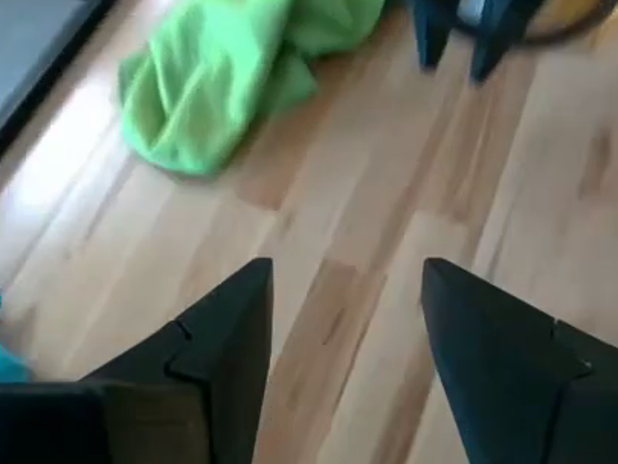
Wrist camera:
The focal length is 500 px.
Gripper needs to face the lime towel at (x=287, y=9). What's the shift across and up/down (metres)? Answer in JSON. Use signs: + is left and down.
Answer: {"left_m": 0.028, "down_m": -0.061}
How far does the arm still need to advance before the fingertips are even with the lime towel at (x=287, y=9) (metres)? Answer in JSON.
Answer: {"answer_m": 0.287}
